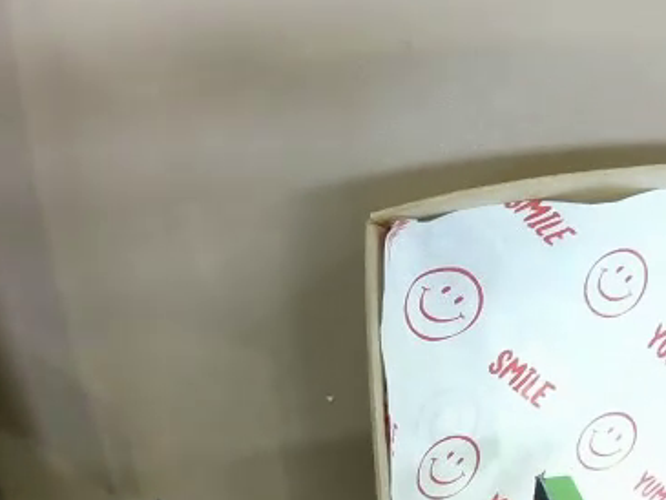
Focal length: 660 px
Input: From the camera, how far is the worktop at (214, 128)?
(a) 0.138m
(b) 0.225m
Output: a
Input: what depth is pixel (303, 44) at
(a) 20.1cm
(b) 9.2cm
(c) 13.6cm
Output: c
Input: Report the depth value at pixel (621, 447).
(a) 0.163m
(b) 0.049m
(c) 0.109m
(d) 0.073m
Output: a
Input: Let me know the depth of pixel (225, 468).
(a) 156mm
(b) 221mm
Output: a
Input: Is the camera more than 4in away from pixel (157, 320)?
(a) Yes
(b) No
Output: a
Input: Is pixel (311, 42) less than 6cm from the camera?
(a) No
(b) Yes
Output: a
